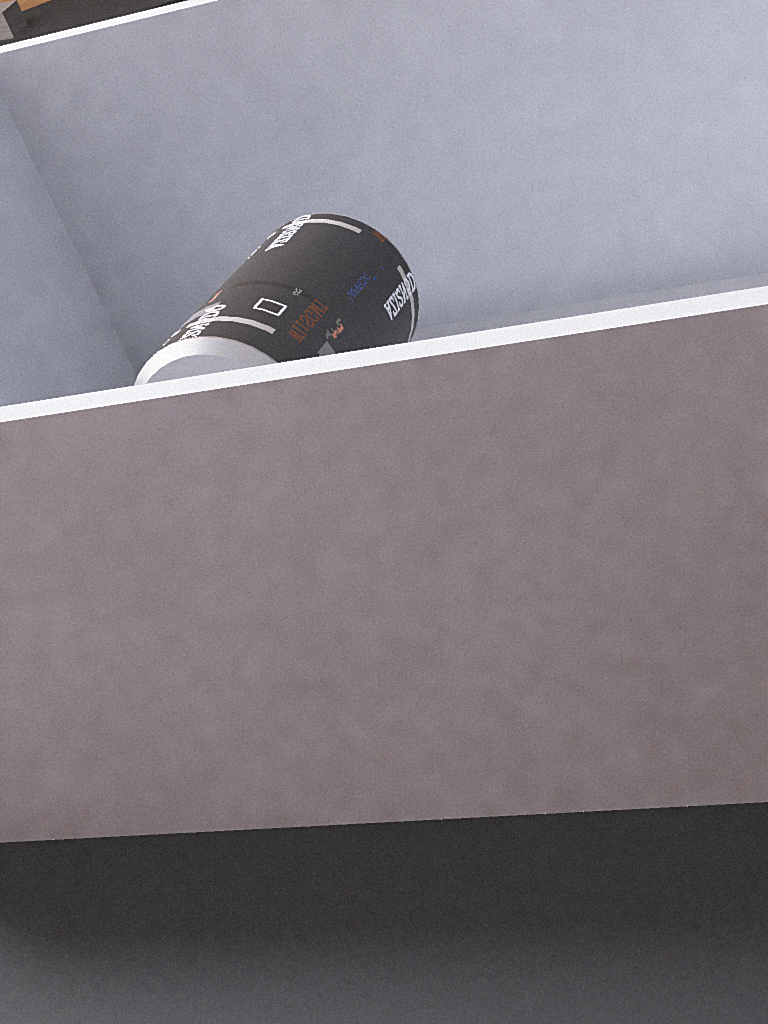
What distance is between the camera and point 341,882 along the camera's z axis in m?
0.558

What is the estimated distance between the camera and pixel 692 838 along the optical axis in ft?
1.727

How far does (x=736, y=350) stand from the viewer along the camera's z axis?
0.430 m

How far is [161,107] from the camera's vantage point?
762 millimetres

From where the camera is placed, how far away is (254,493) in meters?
0.494

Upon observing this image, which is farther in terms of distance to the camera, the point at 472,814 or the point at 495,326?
the point at 495,326

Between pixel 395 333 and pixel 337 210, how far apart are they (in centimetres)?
15.3

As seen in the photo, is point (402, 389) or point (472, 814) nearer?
point (402, 389)

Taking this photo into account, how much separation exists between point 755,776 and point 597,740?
4.7cm

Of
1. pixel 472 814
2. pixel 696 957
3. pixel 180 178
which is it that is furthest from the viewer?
pixel 180 178

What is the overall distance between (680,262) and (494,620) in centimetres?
30.0

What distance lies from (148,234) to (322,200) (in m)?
0.086

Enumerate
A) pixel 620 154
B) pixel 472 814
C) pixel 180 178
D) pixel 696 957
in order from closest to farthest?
1. pixel 696 957
2. pixel 472 814
3. pixel 620 154
4. pixel 180 178

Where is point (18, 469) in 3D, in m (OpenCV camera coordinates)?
(-0.103, -0.012, 0.508)

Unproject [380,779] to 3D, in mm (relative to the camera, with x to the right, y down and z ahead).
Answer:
(-1, 83, 559)

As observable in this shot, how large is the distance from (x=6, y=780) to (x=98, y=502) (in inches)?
5.45

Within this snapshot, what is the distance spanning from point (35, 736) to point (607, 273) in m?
0.328

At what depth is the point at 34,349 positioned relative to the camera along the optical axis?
77.8cm

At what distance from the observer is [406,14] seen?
0.711 metres

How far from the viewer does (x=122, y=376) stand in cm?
84.7

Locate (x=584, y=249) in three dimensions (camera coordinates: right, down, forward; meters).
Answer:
(0.085, -0.111, 0.761)

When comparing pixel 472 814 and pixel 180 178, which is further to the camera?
pixel 180 178

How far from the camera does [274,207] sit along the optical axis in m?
0.782
